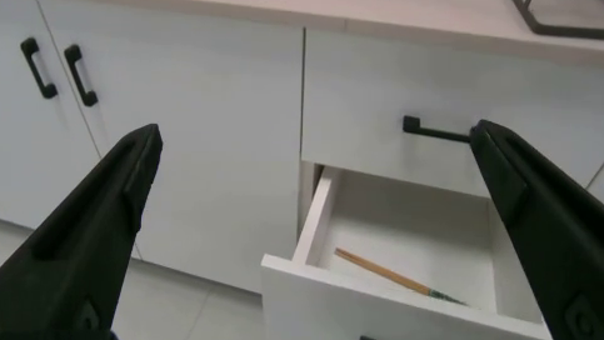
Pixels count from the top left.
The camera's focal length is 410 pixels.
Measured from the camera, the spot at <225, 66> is 21.2 in away.
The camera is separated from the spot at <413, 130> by 20.1 in.
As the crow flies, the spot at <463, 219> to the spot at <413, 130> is 13.1 in.
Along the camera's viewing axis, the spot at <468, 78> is 18.5 in out.
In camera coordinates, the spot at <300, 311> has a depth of 21.0 in.
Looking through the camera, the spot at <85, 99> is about 24.6 in away.
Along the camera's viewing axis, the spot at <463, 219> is 30.2 in out.
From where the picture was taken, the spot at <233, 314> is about 37.6 in away.
